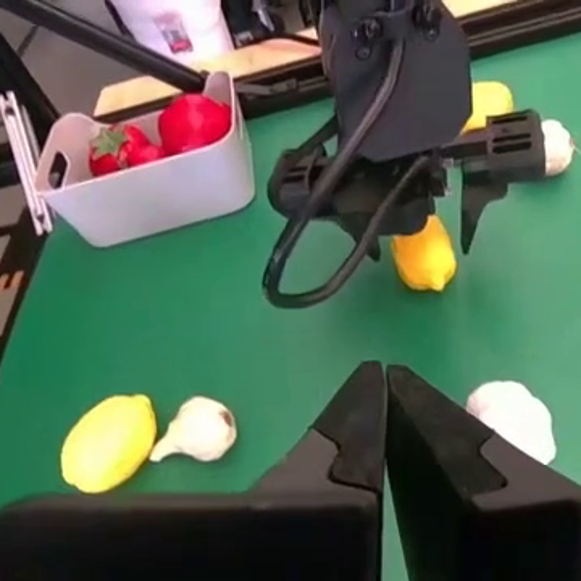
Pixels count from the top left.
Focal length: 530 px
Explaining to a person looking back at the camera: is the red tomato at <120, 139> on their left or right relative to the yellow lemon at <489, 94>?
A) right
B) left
A) right
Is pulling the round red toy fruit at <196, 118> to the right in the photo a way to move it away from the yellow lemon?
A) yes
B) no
B) no
